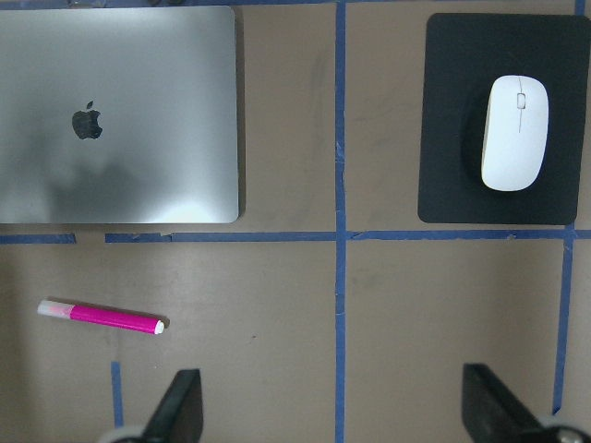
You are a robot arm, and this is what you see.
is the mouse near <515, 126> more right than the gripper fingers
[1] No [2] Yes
2
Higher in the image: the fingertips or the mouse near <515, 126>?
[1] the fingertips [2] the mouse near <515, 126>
2
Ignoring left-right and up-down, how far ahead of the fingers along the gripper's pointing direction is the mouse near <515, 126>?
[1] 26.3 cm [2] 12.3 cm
1
